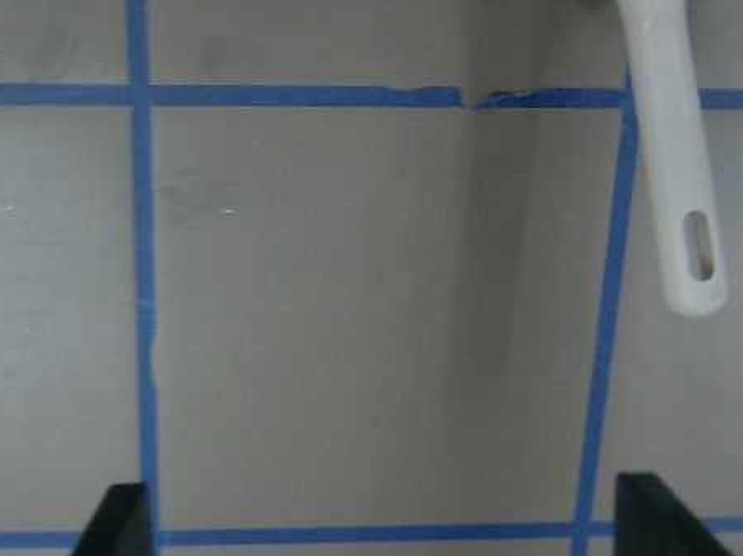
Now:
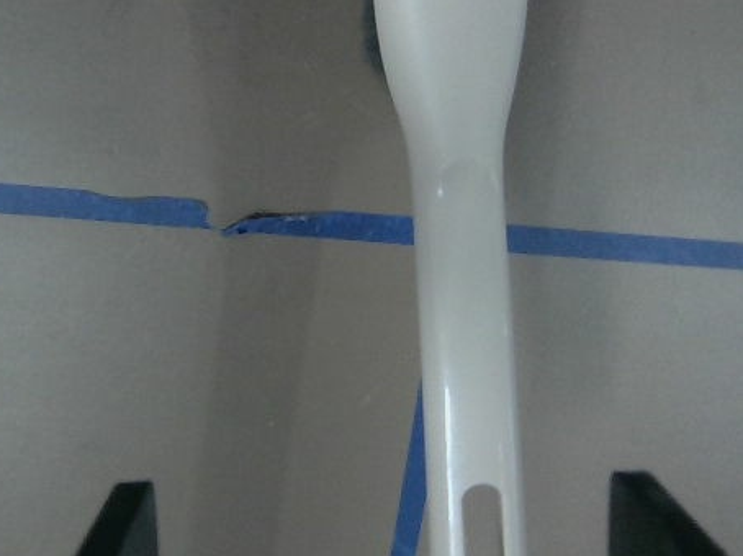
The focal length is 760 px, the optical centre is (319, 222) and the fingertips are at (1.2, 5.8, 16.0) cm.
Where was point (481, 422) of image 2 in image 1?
[690, 174]
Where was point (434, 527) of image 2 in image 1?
[660, 246]
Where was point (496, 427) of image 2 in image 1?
[698, 178]
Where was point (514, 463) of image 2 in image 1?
[713, 202]
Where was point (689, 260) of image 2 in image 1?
out of view
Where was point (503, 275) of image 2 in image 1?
[693, 84]
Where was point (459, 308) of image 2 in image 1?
[666, 107]
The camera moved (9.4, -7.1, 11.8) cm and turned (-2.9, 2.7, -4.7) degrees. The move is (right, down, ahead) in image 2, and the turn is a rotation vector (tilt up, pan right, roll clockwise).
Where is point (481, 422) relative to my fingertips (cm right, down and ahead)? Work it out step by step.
Same point in image 1: (690, 174)
Lens distortion: small
With the camera's turn undone = (690, 174) rotated by (2.9, -2.7, 4.7) degrees = (652, 165)
Shift in y = 165 - 422 = -257 px
Pixels from centre = 165 - 222 = -57 px
Depth = (focal length * move down - pixels from centre * move ahead) / shift = (760 * (-7.1) - (-57) * 11.8) / (-257) = (-5396 - (-672.6)) / (-257) = -4723.4 / (-257) = 18.4 cm
Right of the camera = (x - centre x) * depth / focal length = (481 - 319) * 18.4 / 760 = 3.9 cm
Down from the camera = (y - centre y) * depth / focal length = (422 - 222) * 18.4 / 760 = 4.8 cm
Offset = (right, down, depth) - fingertips = (3.9, 4.8, 18.4) - (1.2, 5.8, 16.0) = (2.7, -1.0, 2.4) cm
If I closed now, would that point be between the fingertips? no
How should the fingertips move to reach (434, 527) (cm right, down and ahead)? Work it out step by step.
Same point in image 1: (660, 246)
Lens distortion: small
With the camera's turn undone = (660, 246) rotated by (2.9, -2.7, 4.7) degrees = (616, 233)
Shift in y = 233 - 527 = -294 px
Pixels from centre = 233 - 222 = 11 px
Depth = (focal length * move down - pixels from centre * move ahead) / shift = (760 * (-7.1) - 11 * 11.8) / (-294) = (-5396 - 129.8) / (-294) = -5525.8 / (-294) = 18.8 cm
Right of the camera = (x - centre x) * depth / focal length = (434 - 319) * 18.8 / 760 = 2.8 cm
Down from the camera = (y - centre y) * depth / focal length = (527 - 222) * 18.8 / 760 = 7.5 cm
Offset = (right, down, depth) - fingertips = (2.8, 7.5, 18.8) - (1.2, 5.8, 16.0) = (1.6, 1.7, 2.8) cm
If I closed now, would that point be between the fingertips? no
